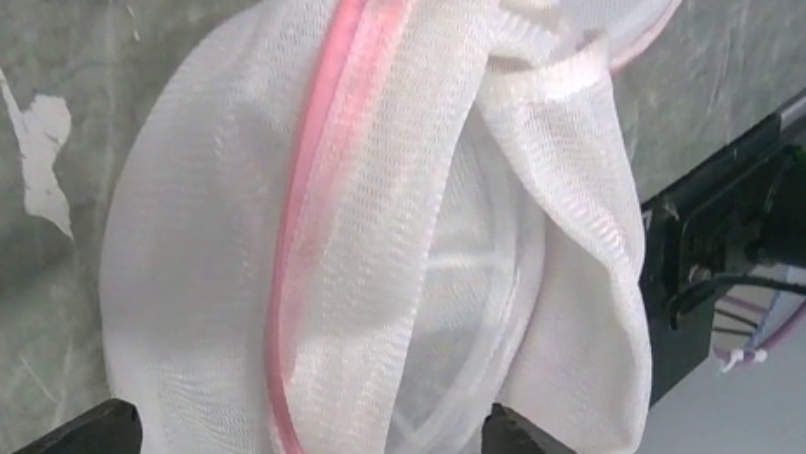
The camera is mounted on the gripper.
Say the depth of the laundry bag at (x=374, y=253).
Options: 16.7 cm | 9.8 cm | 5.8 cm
16.7 cm

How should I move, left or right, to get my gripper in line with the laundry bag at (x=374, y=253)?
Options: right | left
right

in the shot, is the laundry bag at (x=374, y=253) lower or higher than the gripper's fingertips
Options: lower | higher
higher

